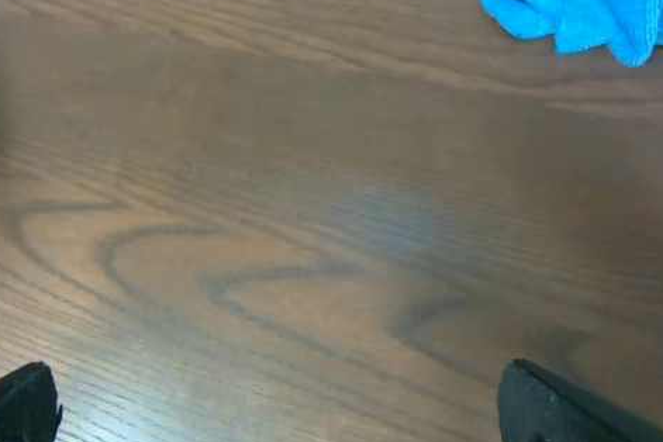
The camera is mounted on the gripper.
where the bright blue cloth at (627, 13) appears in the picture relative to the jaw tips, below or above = Above.
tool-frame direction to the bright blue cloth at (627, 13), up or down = Up.
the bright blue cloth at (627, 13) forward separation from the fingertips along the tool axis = 324 millimeters.
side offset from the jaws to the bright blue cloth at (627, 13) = 278 millimeters to the right.
